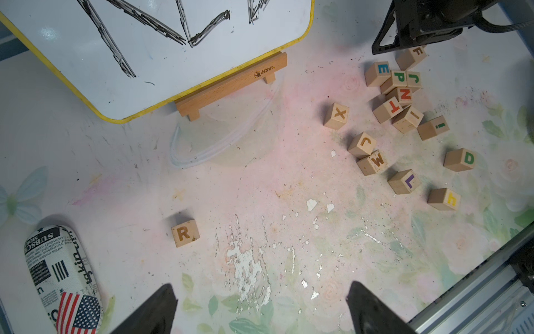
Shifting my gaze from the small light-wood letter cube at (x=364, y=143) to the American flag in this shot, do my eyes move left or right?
Left.
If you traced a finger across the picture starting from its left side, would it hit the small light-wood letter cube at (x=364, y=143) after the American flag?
Yes.
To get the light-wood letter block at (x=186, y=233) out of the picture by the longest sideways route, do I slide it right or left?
Right.
